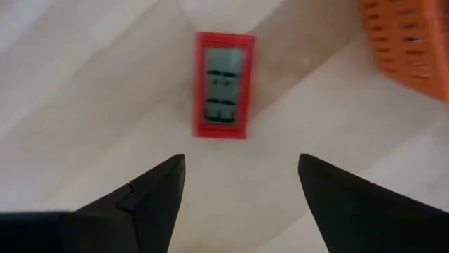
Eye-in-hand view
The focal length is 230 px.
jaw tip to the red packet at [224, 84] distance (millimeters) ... 54
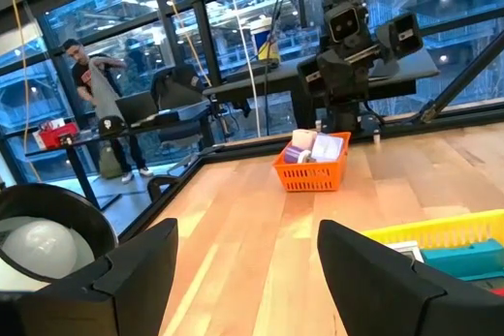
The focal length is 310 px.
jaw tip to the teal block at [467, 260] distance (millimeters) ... 273
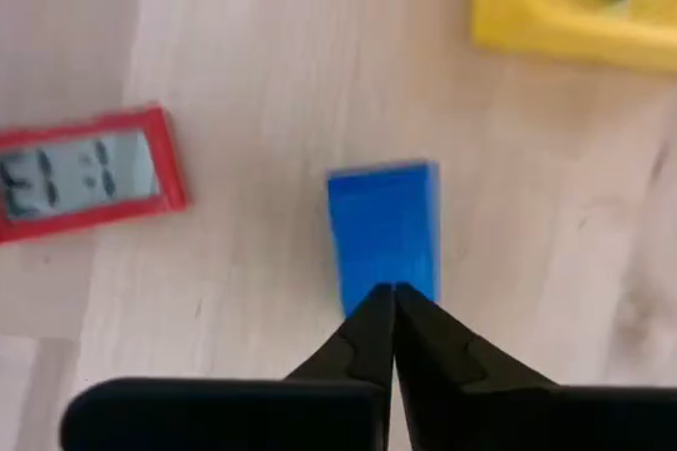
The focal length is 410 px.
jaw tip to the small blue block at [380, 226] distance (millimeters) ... 40
